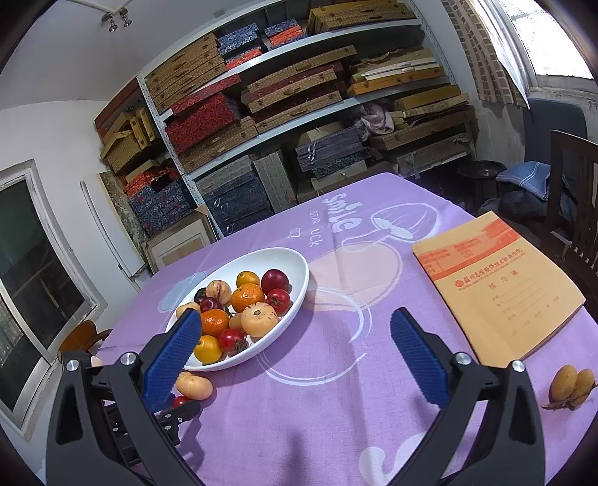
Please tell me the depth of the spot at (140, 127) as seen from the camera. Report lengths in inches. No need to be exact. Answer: approx. 48 inches
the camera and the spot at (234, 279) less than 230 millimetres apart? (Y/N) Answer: N
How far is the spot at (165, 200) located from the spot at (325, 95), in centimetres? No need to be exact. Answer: approx. 129 centimetres
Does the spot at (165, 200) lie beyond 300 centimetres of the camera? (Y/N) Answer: N
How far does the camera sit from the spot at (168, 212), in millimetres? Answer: approx. 1506 millimetres
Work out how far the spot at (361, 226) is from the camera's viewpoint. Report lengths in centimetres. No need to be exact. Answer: approx. 43 centimetres
